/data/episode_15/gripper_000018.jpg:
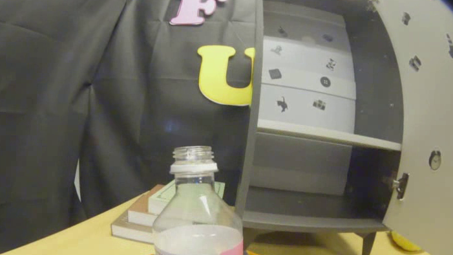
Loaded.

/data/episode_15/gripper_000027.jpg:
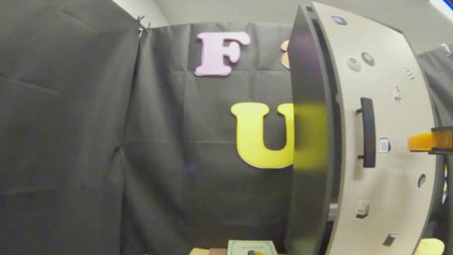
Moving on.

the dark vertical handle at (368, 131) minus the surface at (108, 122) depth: -0.535 m
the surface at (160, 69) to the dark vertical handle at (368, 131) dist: 1.059 m
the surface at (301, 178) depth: 0.649 m
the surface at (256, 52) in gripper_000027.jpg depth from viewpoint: 1.113 m
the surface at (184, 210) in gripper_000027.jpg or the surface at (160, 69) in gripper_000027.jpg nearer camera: the surface at (184, 210) in gripper_000027.jpg
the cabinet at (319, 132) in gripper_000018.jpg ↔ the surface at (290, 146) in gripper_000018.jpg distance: 0.279 m
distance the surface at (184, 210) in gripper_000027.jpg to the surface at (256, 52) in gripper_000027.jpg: 1.037 m
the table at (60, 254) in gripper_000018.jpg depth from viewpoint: 0.257 m
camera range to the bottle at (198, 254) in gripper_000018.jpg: 0.093 m
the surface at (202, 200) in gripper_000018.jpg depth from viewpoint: 0.117 m
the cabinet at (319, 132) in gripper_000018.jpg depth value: 0.389 m
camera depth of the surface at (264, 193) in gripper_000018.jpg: 0.576 m
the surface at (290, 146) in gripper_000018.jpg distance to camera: 0.661 m
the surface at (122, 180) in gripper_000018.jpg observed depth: 0.906 m
